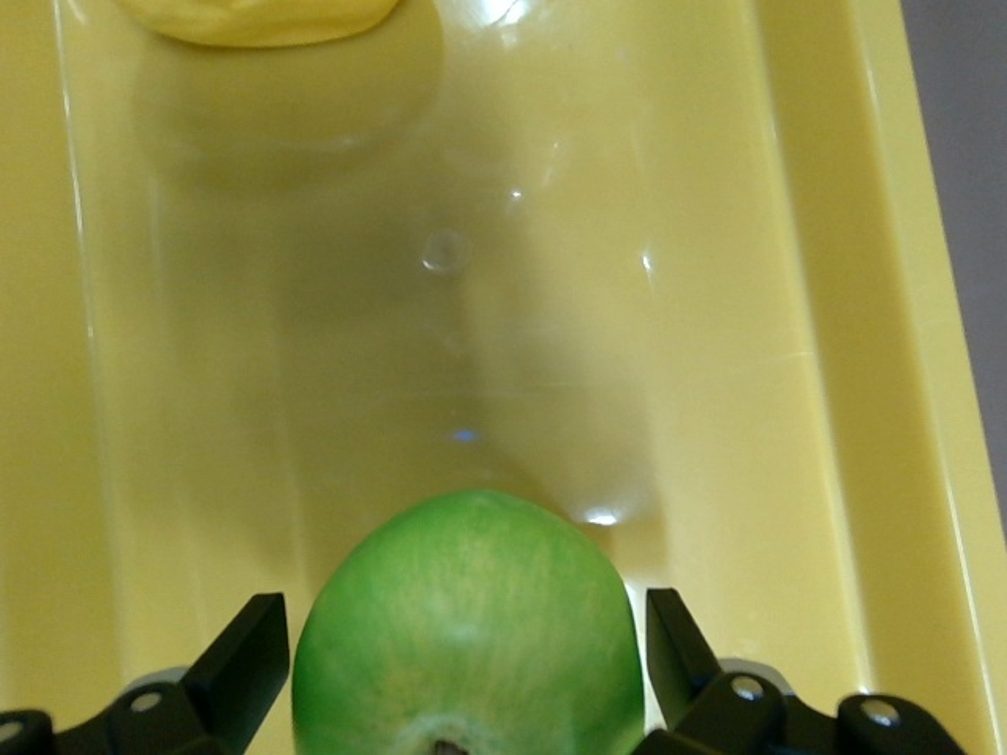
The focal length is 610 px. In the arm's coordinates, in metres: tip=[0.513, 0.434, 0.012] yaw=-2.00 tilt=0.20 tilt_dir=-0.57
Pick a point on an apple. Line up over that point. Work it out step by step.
Apple: at (474, 633)
Spot straight below the gripper: (467, 601)
Error right in the image ~ 0.003 m
Error up in the image ~ 0.010 m (measured parallel to the ground, though from here the point appears below the landing spot)
Image right, in the arm's axes = (cos(yaw), sin(yaw)) = (cos(-2.00), sin(-2.00)) = (-0.416, -0.909)
Image up, in the arm's axes = (-sin(yaw), cos(yaw)) = (0.909, -0.416)
Move = error right * image right + error up * image up = 0.003 * (-0.416, -0.909) + 0.010 * (0.909, -0.416) = (0.008, -0.007) m
New position = tip + move = (0.513, 0.434) + (0.008, -0.007) = (0.521, 0.427) m
Length of the move = sqrt(0.008**2 + (-0.007)**2) = 0.011 m
Lined up before the move (within 0.02 m)? 0.011 < 0.02, so yes
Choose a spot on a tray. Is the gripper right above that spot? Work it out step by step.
Tray: at (600, 260)
Spot straight below the gripper: (467, 601)
Error right in the image ~ 0.040 m
Error up in the image ~ 0.097 m
Image right, in the arm's axes = (cos(yaw), sin(yaw)) = (cos(-2.00), sin(-2.00)) = (-0.416, -0.909)
Image up, in the arm's axes = (-sin(yaw), cos(yaw)) = (0.909, -0.416)
Move = error right * image right + error up * image up = 0.040 * (-0.416, -0.909) + 0.097 * (0.909, -0.416) = (0.072, -0.077) m
New position = tip + move = (0.513, 0.434) + (0.072, -0.077) = (0.585, 0.357) m
Length of the move = sqrt(0.072**2 + (-0.077)**2) = 0.105 m
Lined up (within 0.02 m)? 0.105 >= 0.02, so no
